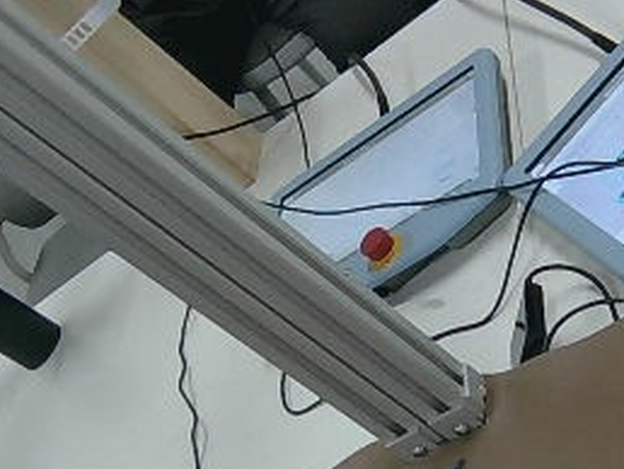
Camera distance of the surface at x=484, y=267?
A: 504 millimeters
B: 914 millimeters
=> B
Need depth of the surface at x=100, y=458 from the camera.
A: 612 millimeters
B: 1221 millimeters
C: 154 millimeters
D: 307 millimeters
=> B
What distance separates the surface at x=25, y=366 from the camera?
A: 700 millimeters
B: 3193 millimeters
C: 6819 millimeters
D: 1495 millimeters
=> D
How far away does the aluminium post at pixel x=126, y=192 sit from the point where this was shot?
A: 99 millimeters
B: 541 millimeters
C: 307 millimeters
D: 174 millimeters
=> B
Depth of the surface at x=601, y=136 from the viewer?
A: 3155 millimeters
B: 852 millimeters
C: 1639 millimeters
=> B
Compute the depth difference, the surface at x=620, y=136 minus the surface at x=388, y=325.
A: 381 millimeters
B: 229 millimeters
=> B
